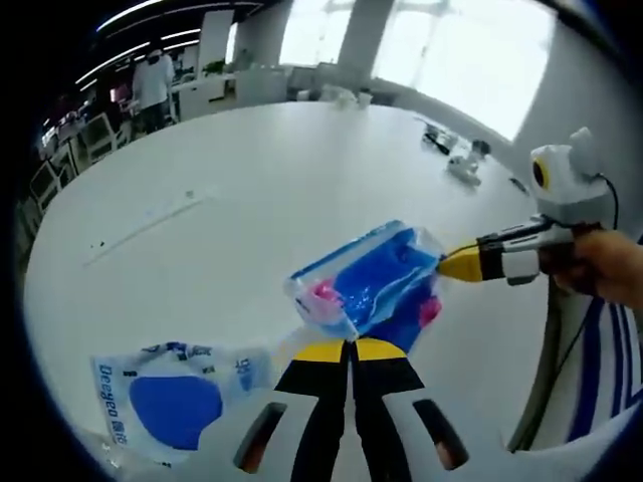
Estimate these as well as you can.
Where along the depth axis is the surface at column 289, row 105, counting from the camera, in centimetres? Just the number.
75.0
How long would a straight line from the surface at column 320, row 152 to the surface at column 240, row 87 be, in centimetres? Just the number.
156.7
How far back from the lens is the surface at column 240, row 87, in centimetres? Just the number.
124.5
